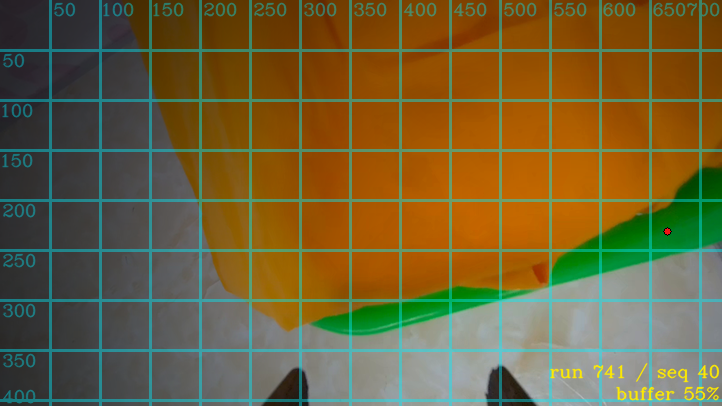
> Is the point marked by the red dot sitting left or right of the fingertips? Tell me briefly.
Hmm, right.
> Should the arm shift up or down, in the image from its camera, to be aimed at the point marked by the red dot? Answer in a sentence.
That's a move up.
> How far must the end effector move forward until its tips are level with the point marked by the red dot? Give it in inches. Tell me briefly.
1.8 inches ahead.
